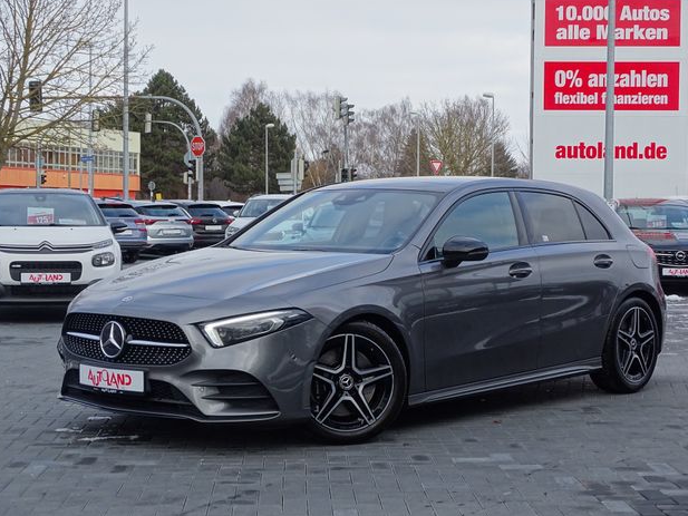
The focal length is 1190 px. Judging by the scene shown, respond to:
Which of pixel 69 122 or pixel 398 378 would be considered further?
pixel 69 122

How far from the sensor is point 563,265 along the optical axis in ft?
25.8

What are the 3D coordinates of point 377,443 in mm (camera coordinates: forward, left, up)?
(6646, -187, -1036)

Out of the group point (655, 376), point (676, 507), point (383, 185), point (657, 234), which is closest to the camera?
point (676, 507)

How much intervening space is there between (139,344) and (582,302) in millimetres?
3141

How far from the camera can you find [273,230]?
7.90 metres

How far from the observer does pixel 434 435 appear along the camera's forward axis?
6.91 metres

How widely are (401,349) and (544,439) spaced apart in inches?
38.1

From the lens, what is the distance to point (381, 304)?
261 inches

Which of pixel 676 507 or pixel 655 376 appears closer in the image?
pixel 676 507

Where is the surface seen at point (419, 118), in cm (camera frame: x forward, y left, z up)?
(7406, -473, 869)

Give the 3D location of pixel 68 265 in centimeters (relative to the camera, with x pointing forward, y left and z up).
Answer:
(1314, 304, -9)

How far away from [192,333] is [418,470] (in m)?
1.35

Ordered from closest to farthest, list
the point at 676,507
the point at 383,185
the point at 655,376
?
the point at 676,507 → the point at 383,185 → the point at 655,376

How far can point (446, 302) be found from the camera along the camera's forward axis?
7.00 metres

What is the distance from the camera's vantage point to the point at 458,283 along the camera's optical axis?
7102 mm

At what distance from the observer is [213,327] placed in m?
6.15

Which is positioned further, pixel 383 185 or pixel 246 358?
pixel 383 185

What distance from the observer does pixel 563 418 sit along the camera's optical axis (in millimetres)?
7493

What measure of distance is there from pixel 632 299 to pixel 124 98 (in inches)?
1064

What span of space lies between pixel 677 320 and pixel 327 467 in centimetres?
899

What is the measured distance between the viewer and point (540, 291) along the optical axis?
7623 millimetres

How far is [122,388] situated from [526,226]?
2950mm
